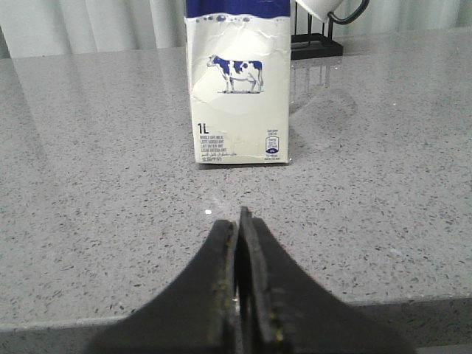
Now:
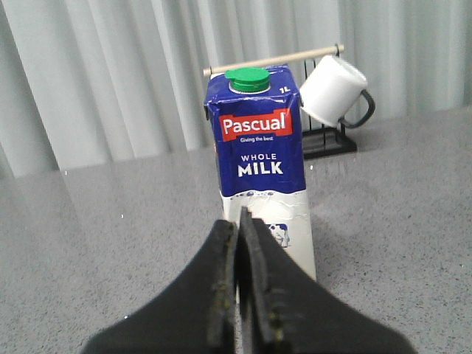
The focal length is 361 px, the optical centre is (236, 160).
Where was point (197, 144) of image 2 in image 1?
[168, 43]
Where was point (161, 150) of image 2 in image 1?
[127, 44]
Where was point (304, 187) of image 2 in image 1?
[288, 14]
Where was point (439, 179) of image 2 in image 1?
[428, 78]
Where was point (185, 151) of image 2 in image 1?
[155, 48]
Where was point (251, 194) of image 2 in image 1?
[224, 20]
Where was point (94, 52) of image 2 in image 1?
out of view
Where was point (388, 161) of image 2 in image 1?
[375, 63]
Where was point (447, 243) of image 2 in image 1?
[433, 125]
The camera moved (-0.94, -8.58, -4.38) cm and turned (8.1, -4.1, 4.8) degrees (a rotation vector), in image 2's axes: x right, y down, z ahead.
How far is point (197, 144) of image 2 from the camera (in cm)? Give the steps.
In image 1: (168, 43)
Lens distortion: small
Without the rotation = (168, 43) rotated by (-8.1, 4.1, -4.8) degrees = (189, 103)
Disparity in y = 103 - 144 = -41 px
Pixels from centre = 103 - 160 = -57 px
Depth = (focal length * move down - pixels from centre * move ahead) / disparity = (361 * (-8.58) - (-57) * (-4.38)) / (-41) = (-3097.38 - 249.66) / (-41) = -3347.04 / (-41) = 81.6 cm
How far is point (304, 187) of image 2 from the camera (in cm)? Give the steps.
In image 1: (288, 14)
Lens distortion: small
Without the rotation = (288, 14) rotated by (-8.1, 4.1, -4.8) degrees = (302, 65)
Disparity in y = 65 - 187 = -122 px
Pixels from centre = 65 - 160 = -95 px
Depth = (focal length * move down - pixels from centre * move ahead) / disparity = (361 * (-8.58) - (-95) * (-4.38)) / (-122) = (-3097.38 - 416.1) / (-122) = -3513.48 / (-122) = 28.8 cm
